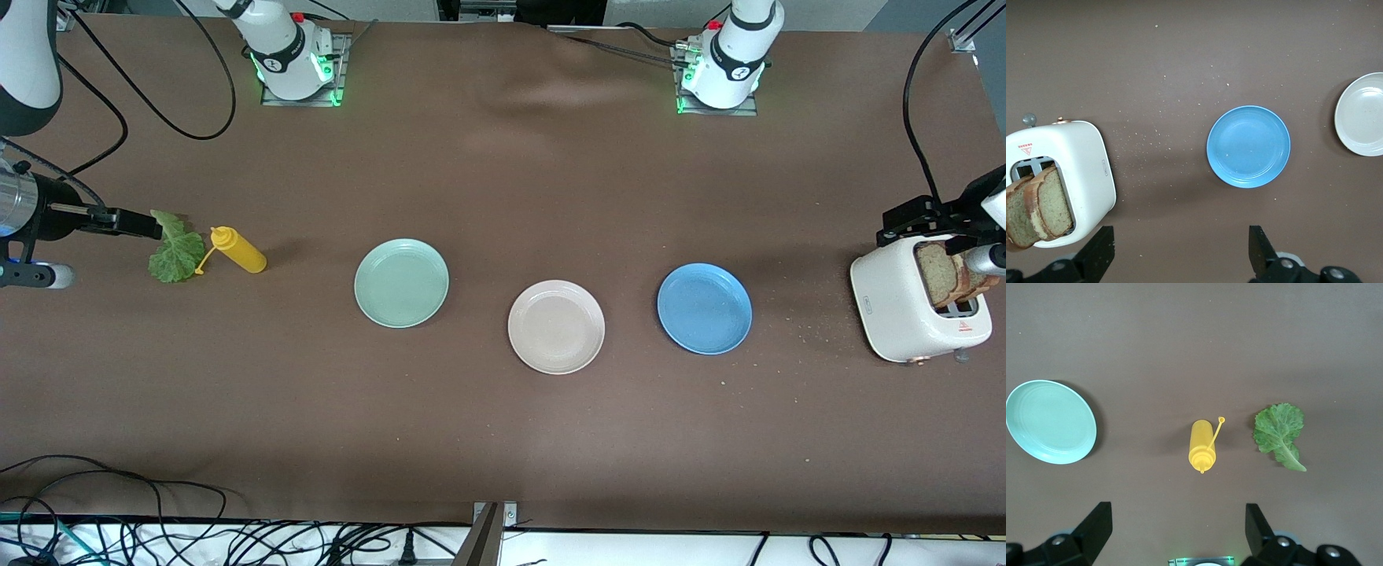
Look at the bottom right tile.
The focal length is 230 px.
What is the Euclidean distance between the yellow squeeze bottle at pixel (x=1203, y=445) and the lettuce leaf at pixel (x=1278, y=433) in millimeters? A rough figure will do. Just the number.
201
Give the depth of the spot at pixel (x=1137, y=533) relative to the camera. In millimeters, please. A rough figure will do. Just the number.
641
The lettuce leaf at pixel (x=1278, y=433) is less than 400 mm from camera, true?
No.
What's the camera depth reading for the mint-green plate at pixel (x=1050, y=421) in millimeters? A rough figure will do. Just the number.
518
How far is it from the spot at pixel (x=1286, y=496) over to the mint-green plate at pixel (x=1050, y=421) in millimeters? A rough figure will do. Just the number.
605
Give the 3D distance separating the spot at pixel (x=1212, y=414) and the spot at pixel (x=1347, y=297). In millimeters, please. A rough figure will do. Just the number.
342
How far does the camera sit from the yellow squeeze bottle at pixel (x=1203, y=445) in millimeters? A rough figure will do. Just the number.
392
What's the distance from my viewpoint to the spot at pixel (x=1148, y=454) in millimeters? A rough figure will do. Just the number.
551
